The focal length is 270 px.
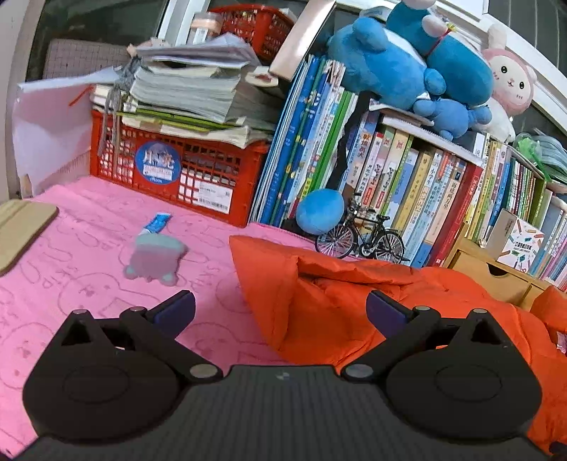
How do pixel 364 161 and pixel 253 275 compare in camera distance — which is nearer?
pixel 253 275

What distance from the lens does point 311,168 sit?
40.1cm

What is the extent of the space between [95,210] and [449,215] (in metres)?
0.59

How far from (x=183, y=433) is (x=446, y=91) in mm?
519

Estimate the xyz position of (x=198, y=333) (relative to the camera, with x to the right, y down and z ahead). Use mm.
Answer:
(-76, 93, 219)

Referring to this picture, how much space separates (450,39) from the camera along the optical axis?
28.4 cm

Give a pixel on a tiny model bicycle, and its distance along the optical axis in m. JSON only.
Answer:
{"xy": [361, 237], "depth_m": 0.424}

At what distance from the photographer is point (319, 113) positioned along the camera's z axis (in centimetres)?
36.1

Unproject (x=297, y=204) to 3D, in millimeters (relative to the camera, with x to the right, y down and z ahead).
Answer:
(23, -42, 420)

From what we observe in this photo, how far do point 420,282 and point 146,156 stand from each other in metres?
0.46

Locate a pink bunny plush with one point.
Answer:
(510, 84)

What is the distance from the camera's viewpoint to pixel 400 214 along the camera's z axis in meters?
0.44

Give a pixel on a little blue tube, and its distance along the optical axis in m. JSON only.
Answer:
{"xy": [157, 223], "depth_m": 0.358}

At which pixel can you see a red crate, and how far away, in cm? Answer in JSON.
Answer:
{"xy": [177, 170], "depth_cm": 41.2}

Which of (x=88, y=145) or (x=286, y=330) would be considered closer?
(x=286, y=330)

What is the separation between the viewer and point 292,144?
38.6 cm

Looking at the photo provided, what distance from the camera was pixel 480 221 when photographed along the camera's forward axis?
429 millimetres

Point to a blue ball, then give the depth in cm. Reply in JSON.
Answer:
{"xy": [320, 210], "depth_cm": 38.2}

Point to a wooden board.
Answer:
[21, 231]

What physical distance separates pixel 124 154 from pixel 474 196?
67.6cm

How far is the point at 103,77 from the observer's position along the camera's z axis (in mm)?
368

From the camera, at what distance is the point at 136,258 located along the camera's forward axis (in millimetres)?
268

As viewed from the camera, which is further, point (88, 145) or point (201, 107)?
point (88, 145)
